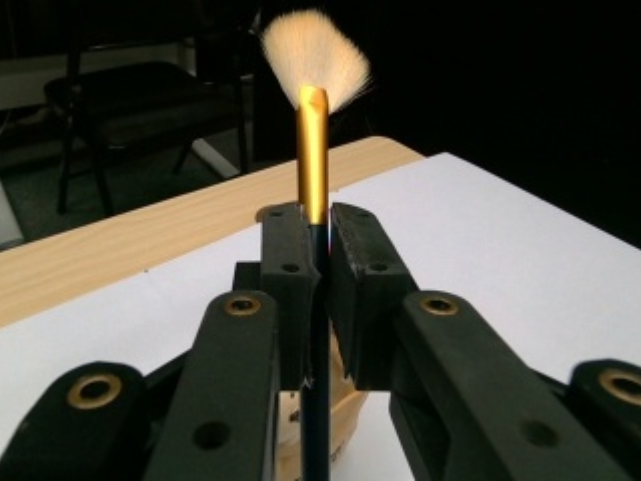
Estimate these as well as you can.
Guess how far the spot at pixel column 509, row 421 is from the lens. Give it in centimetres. around 5.2cm
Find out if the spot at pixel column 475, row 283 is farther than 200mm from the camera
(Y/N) Y
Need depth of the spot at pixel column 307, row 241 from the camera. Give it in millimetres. around 89mm
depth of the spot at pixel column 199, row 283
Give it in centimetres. around 31.6cm
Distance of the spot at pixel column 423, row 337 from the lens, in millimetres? around 68mm
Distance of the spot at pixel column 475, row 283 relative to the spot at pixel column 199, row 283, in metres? around 0.221m
